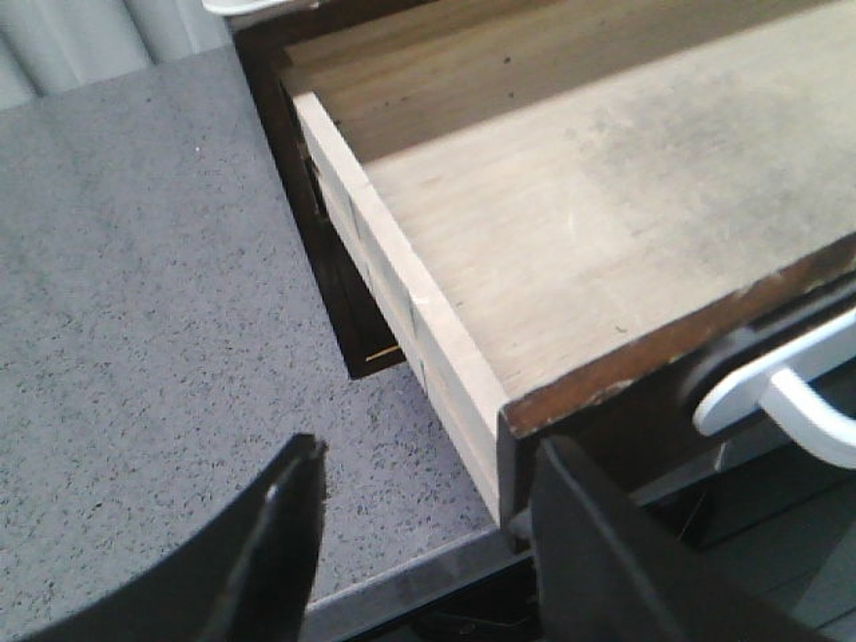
[request] If the gripper moved right, as seen from its wrist camera, would that carry it toward the white handle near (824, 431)?
[reply] yes
[request] Should the camera pan right to bring the white handle to the centre of the shot?
[reply] yes
